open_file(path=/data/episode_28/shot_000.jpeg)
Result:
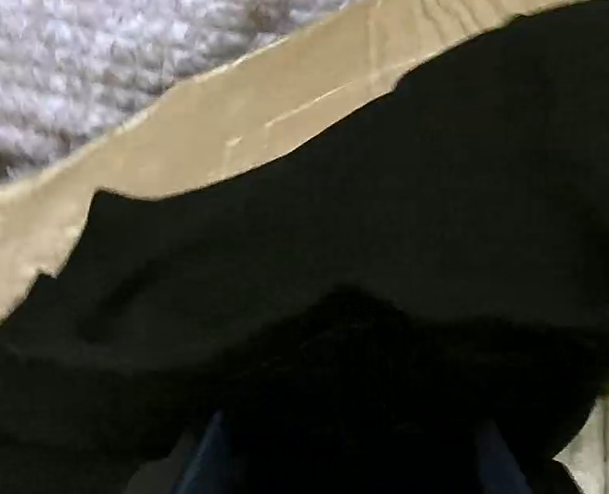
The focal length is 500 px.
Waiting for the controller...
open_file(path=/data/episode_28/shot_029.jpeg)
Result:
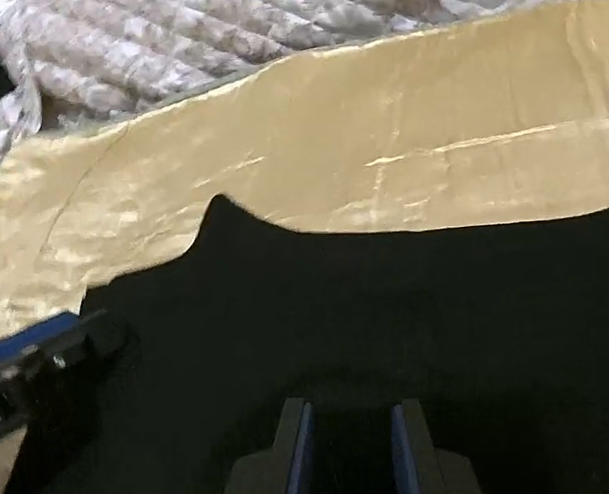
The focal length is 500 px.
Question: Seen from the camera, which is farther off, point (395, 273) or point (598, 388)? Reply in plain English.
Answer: Point (395, 273) sits farther back.

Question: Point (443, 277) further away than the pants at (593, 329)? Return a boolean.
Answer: True

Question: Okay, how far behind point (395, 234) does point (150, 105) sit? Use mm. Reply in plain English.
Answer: The gap is 333 mm.

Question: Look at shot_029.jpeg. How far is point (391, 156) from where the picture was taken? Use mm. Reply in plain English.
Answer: Depth: 240 mm.

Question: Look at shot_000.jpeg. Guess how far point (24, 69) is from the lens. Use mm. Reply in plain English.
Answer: Looks like 550 mm.

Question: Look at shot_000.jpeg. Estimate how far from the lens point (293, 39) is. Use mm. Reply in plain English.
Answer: It's roughly 430 mm from the lens.

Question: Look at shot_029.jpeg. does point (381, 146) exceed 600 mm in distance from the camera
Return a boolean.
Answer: False

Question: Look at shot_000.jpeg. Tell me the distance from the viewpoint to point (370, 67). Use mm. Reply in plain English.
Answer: Roughly 306 mm.

